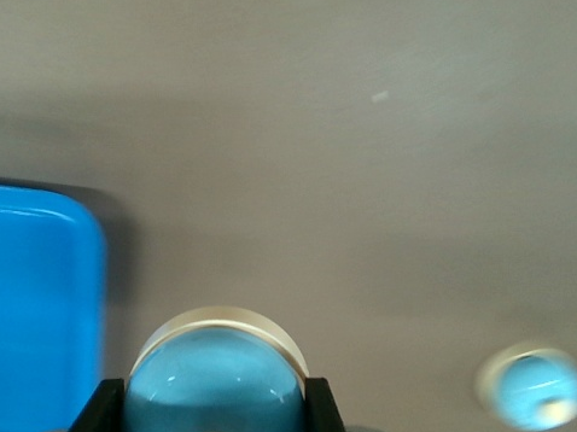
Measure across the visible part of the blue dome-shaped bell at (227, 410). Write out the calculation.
Real span ≈ 5.3 cm
Edges: (124, 409), (306, 412)
Span in pixels = √((306 - 124)² + (412 - 409)²) = 182 px
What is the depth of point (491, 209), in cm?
33.4
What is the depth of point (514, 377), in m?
0.343
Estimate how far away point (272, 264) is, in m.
0.345
